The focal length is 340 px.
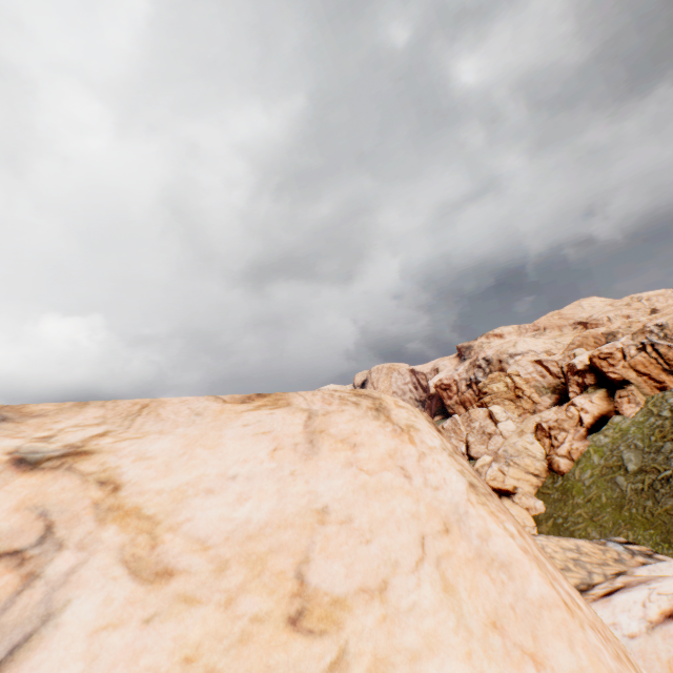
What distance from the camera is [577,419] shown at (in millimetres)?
34594

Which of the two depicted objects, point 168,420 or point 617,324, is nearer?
point 168,420

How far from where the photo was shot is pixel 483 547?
421 cm

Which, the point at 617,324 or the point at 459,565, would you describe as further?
the point at 617,324

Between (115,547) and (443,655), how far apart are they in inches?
128

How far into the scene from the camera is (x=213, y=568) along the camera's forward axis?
130 inches

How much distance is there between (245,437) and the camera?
16.4 feet

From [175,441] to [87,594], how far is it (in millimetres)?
1847

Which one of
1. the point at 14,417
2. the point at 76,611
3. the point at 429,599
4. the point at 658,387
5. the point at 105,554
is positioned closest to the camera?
the point at 76,611

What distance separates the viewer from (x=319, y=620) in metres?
3.11

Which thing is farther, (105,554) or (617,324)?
(617,324)

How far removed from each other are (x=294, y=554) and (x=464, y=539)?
2.18m

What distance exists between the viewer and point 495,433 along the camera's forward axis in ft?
138

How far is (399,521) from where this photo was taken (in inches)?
168

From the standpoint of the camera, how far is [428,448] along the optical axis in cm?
587

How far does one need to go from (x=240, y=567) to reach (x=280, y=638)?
27.9 inches

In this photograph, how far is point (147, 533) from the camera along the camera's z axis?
11.3 feet

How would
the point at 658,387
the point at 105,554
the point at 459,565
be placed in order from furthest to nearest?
the point at 658,387
the point at 459,565
the point at 105,554

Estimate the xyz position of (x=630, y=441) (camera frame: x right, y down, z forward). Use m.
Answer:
(25.29, 9.00, 28.95)

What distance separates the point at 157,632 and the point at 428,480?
3.71 metres

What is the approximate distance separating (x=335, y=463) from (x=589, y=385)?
136 ft

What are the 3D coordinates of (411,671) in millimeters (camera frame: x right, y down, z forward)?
(657, 2926, 2939)

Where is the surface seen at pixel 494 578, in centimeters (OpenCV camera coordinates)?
(181, 277, 385)
